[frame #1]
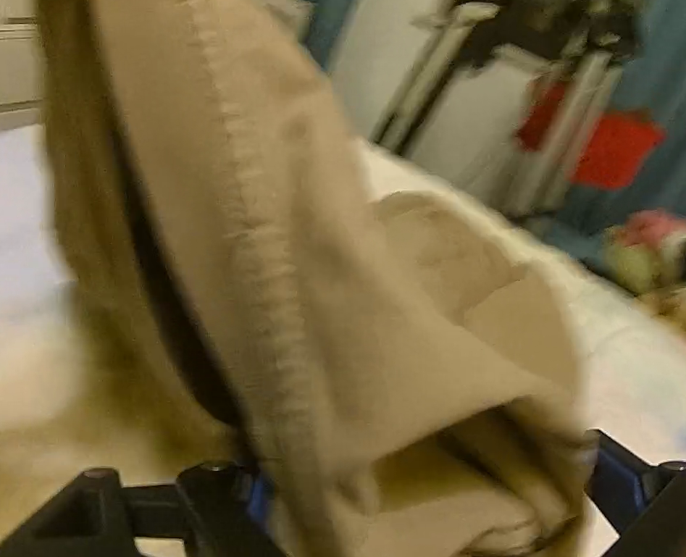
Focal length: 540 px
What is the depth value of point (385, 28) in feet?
6.1 ft
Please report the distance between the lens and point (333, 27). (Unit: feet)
6.3 ft
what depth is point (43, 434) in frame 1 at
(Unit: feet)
0.9 ft
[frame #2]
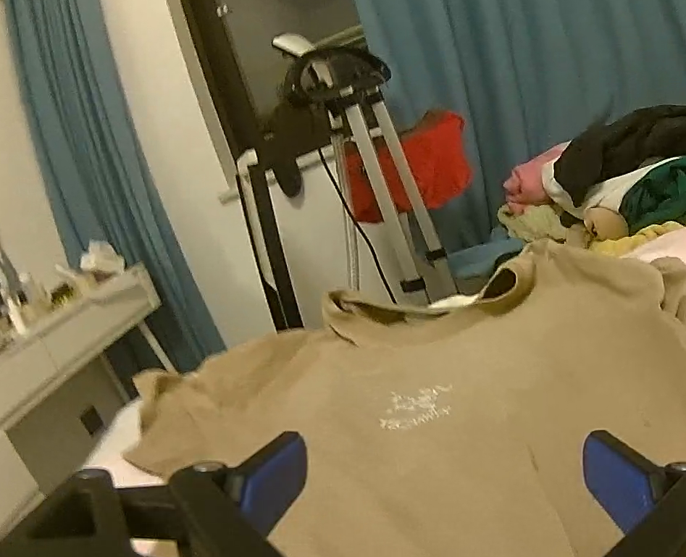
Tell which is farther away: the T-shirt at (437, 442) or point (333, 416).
point (333, 416)
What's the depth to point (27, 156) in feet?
6.8 ft
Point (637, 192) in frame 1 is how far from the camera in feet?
4.6 ft
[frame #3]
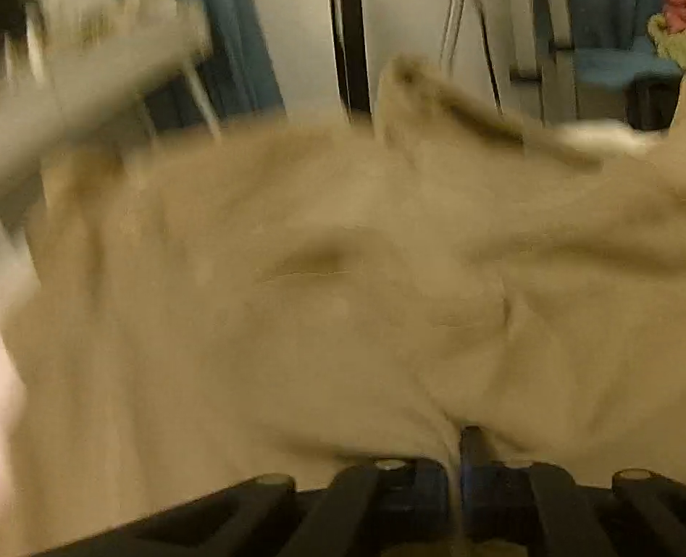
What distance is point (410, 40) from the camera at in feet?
4.8 ft
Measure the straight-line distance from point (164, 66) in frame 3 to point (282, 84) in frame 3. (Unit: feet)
1.5 ft
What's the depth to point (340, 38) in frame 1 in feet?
6.3 ft
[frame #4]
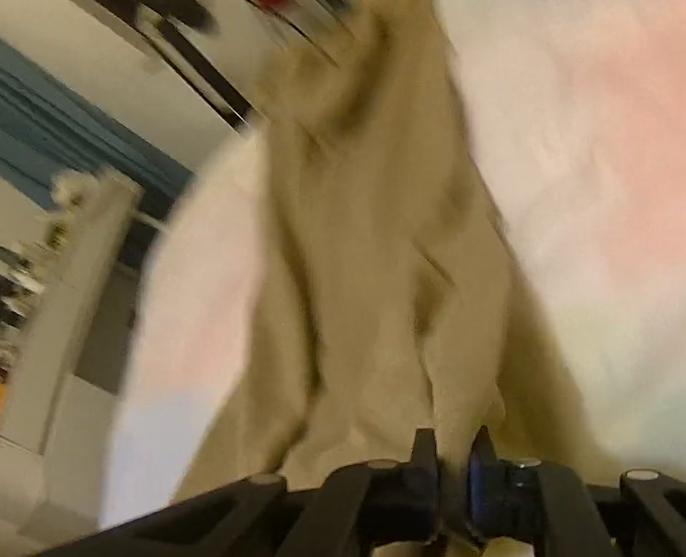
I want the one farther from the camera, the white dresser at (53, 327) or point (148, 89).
point (148, 89)
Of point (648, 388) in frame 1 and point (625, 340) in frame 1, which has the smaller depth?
point (648, 388) in frame 1
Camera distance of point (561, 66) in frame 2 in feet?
4.5 ft
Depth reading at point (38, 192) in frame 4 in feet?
6.9 ft
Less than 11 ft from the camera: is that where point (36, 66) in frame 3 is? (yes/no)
yes
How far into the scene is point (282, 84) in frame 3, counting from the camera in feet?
6.0 ft
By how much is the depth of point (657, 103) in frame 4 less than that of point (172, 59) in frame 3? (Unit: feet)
4.3 ft
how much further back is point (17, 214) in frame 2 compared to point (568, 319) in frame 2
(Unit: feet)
5.0 ft
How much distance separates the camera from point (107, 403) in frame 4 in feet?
4.8 ft
